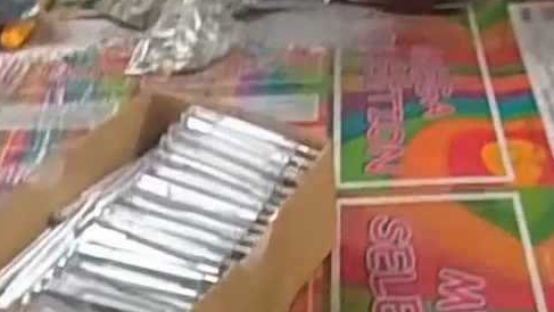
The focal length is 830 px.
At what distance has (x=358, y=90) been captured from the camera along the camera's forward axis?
575 mm

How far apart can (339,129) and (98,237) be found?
0.194 m

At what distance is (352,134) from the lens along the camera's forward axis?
0.536 meters

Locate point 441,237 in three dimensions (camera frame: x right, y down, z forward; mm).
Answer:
(92, 45, 455)

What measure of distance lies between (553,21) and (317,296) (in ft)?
1.057

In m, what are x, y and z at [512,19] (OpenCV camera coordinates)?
(0.183, -0.106, 0.630)

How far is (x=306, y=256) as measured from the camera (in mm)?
429

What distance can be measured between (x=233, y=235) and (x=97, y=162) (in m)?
0.096

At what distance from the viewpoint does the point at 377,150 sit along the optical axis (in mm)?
520

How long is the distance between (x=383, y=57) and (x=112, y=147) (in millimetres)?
235

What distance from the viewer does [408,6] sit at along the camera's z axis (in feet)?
2.165

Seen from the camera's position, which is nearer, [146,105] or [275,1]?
[146,105]

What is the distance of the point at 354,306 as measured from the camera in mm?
425

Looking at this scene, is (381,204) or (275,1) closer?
(381,204)

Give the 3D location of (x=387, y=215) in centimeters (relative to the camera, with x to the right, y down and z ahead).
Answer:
(6.4, 3.4, 47.2)

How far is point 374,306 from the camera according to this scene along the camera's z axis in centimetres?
42.3

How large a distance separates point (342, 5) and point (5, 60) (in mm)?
263

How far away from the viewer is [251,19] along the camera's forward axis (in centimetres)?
65.4

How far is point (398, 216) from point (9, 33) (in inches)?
13.75

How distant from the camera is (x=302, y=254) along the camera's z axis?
16.67 inches
